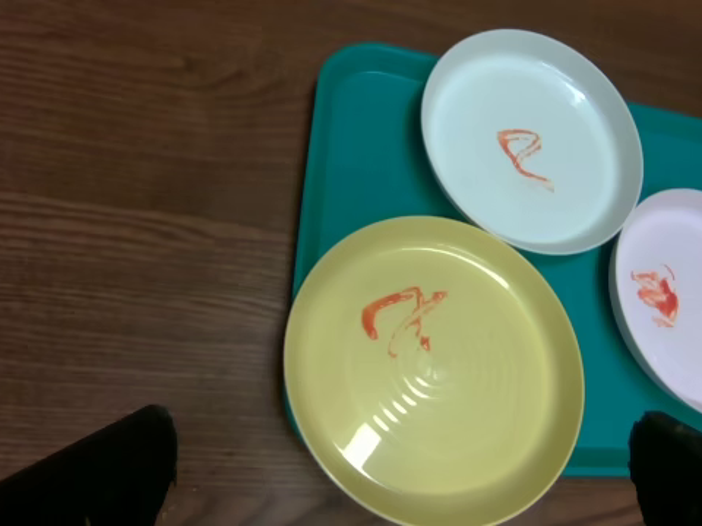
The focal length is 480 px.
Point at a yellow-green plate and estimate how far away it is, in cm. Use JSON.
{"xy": [436, 374], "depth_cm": 29.1}
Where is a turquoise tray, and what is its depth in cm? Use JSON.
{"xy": [370, 183], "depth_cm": 33.6}
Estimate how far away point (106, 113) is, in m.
0.305
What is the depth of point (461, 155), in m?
0.353
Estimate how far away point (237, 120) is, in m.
0.328
